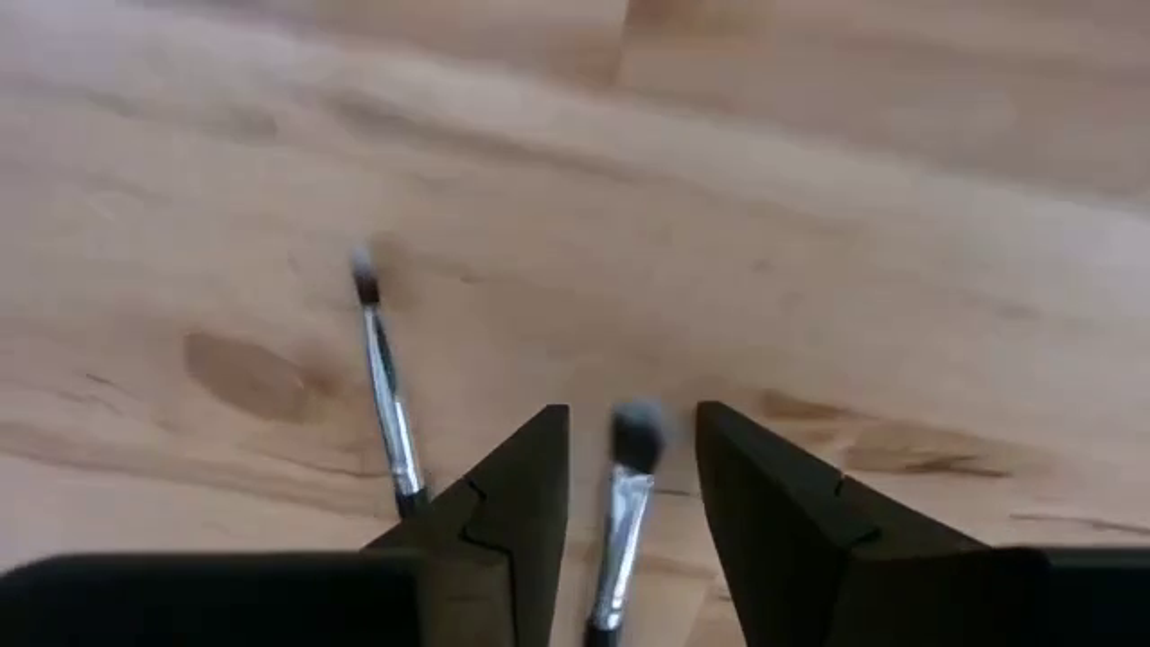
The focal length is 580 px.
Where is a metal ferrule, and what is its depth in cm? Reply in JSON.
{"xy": [389, 403], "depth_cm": 11.7}
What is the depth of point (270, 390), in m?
0.123
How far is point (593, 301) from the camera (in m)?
0.108
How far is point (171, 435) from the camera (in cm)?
13.0
